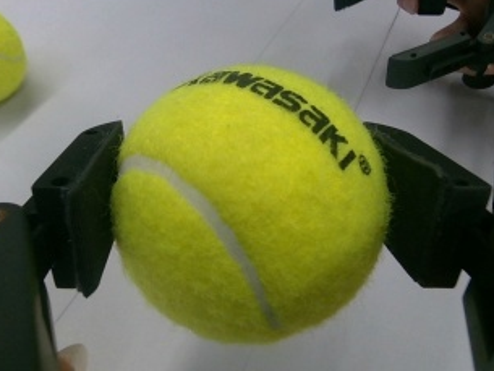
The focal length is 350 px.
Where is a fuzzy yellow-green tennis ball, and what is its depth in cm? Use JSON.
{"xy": [248, 201], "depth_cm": 5.5}
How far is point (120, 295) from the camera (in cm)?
18.3
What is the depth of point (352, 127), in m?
0.064
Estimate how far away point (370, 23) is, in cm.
35.5
